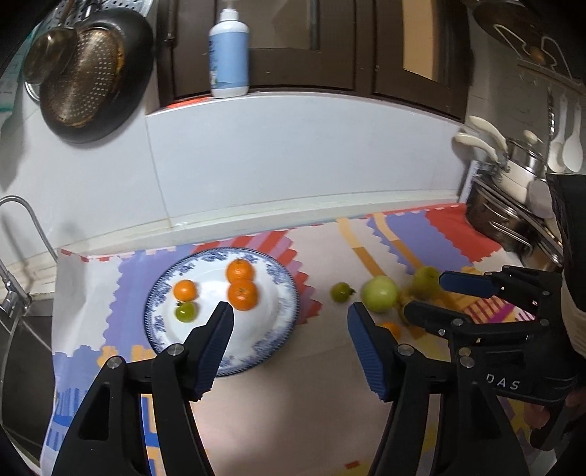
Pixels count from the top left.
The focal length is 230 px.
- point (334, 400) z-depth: 7.5 in
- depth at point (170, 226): 14.3 in
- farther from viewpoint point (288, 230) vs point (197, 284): point (288, 230)
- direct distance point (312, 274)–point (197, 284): 6.9 in
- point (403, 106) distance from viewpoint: 13.8 in
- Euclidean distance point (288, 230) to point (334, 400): 11.5 in
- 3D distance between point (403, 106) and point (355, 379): 19.0 in
